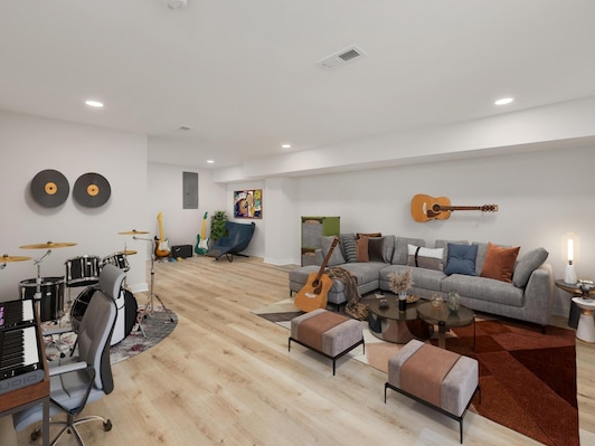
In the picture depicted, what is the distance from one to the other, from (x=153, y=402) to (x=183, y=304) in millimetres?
2285

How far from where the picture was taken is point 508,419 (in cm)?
209

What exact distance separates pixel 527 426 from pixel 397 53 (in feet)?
9.14

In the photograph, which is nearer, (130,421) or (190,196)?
(130,421)

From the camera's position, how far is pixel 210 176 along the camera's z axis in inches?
366

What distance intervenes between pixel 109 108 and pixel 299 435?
402cm

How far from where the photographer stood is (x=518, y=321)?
3.81 metres

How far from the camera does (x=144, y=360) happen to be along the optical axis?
9.57 ft

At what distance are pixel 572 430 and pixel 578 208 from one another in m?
3.13

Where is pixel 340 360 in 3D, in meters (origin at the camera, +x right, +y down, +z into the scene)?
(0.41, 1.30, 2.92)

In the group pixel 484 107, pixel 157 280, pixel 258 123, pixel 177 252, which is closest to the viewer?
pixel 484 107

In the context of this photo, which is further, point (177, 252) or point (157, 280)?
point (177, 252)

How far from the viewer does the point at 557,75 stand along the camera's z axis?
2.75m

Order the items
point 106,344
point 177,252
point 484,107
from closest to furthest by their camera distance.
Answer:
point 106,344
point 484,107
point 177,252

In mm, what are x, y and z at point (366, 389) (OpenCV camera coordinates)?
(548, 1325, 2450)

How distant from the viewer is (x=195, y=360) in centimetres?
291

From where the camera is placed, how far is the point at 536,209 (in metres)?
4.25

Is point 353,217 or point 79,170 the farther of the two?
point 353,217

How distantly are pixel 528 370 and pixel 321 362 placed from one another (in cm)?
181

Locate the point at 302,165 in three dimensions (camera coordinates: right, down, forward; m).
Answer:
(0.10, -1.18, 6.21)

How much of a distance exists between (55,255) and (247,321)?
9.49 ft

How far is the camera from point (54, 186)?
416cm

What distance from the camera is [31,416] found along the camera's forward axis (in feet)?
4.82
